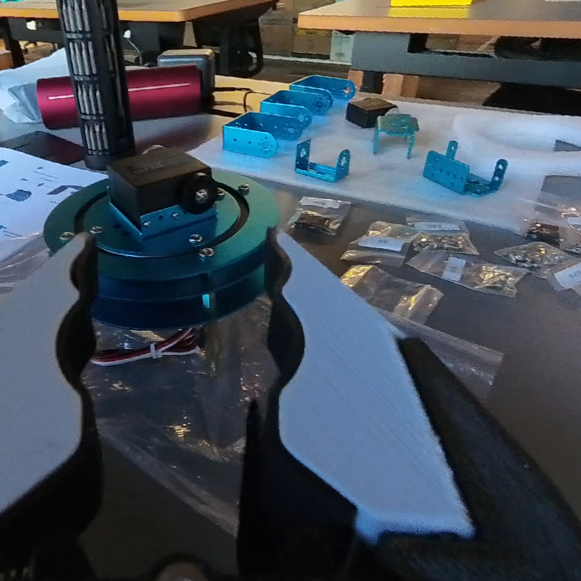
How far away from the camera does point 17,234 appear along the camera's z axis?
357mm

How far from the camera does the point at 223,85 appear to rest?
2.455 ft

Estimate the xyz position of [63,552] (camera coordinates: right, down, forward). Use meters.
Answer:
(-0.028, 0.032, 0.054)

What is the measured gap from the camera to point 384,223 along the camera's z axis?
0.39m

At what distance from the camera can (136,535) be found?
0.18 meters

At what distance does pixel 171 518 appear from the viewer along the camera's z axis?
0.621 ft

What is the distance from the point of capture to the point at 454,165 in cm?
43.0

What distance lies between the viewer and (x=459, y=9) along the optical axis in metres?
1.28

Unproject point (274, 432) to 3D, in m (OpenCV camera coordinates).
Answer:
(-0.003, 0.022, 0.075)

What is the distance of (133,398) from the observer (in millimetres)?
235

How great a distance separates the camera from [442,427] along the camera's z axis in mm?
81
